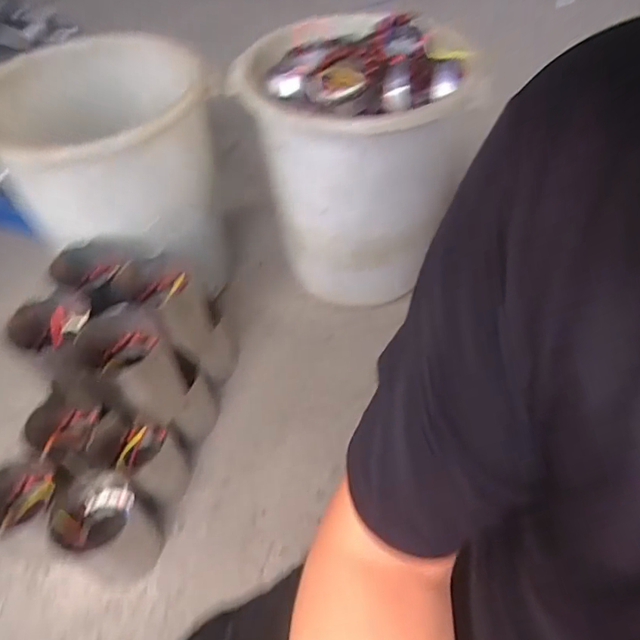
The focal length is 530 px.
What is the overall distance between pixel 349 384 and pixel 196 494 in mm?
356

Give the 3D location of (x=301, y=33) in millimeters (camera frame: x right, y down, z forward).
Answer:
(-32, -491, 910)

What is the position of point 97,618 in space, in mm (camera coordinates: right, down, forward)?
(-334, 449, 797)

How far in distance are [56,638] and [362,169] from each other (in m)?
0.86

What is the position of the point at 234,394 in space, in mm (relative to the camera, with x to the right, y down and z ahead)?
(-167, 144, 1032)

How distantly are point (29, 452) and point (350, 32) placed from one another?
91.7cm

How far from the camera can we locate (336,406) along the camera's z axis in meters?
1.04

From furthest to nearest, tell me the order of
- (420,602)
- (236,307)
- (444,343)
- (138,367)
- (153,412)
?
(236,307)
(153,412)
(138,367)
(420,602)
(444,343)

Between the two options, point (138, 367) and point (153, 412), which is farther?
point (153, 412)

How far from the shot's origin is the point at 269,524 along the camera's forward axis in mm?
899

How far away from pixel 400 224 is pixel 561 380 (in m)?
0.81

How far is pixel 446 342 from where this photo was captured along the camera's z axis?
24.8 centimetres

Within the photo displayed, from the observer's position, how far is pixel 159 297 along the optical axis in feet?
2.97

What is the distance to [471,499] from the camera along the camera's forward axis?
266mm

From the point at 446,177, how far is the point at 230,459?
2.075 feet

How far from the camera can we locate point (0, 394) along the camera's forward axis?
3.321 feet

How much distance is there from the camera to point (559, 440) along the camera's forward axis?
0.21 meters

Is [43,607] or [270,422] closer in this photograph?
[43,607]

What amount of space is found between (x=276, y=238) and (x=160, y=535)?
0.76 metres

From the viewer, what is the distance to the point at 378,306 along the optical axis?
45.81 inches

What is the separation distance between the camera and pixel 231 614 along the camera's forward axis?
41.8 centimetres

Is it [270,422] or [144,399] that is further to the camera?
[270,422]

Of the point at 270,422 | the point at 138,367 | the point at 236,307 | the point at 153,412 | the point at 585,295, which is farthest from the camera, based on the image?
the point at 236,307
